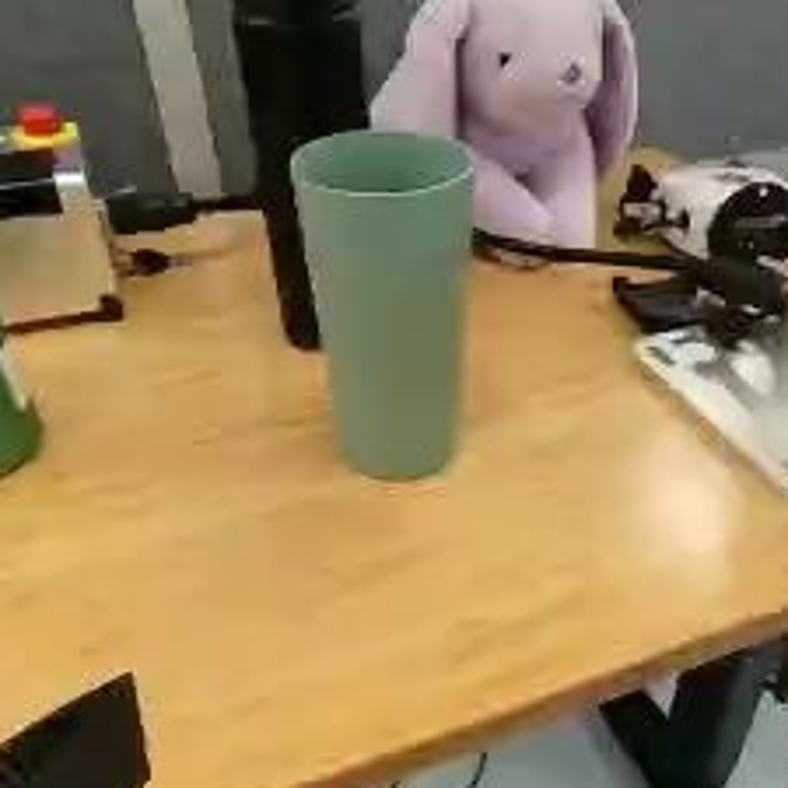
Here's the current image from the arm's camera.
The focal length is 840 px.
Does the pale green cup stretch wider than 100mm?
1. Yes 2. No
2
Okay, the plush rabbit versus the pale green cup: which one's closer to the camera?
1. the pale green cup 2. the plush rabbit
1
How far does the pale green cup at (x=386, y=201) sit from the plush rabbit at (x=520, y=68)?
1. 307mm 2. 554mm 3. 169mm
1
how long is the pale green cup actually, not in the image
1. 178mm 2. 85mm
1
